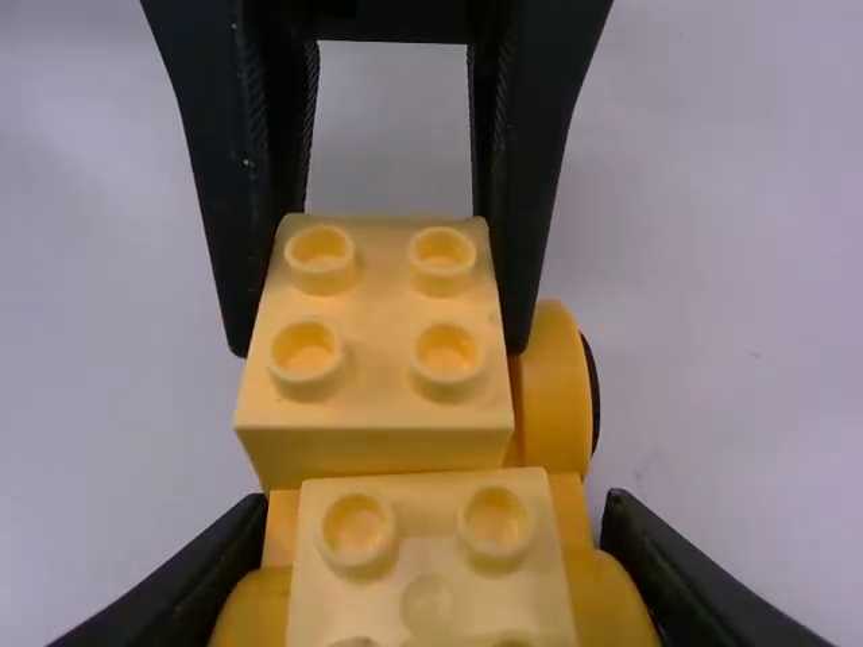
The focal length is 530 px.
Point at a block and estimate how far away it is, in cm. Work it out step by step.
Position in the image: (375, 374)
Opposite edges: (248, 356), (501, 330)
Size in pixels = √((501 - 248)² + (356 - 330)²) = 254 px
Physical size ≈ 3.3 cm
Depth = focal length × physical size / size in pixels = 530 × 3.3 / 254 = 6.9 cm
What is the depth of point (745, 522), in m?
0.103
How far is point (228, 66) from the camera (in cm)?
6.5
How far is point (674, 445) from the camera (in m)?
0.113
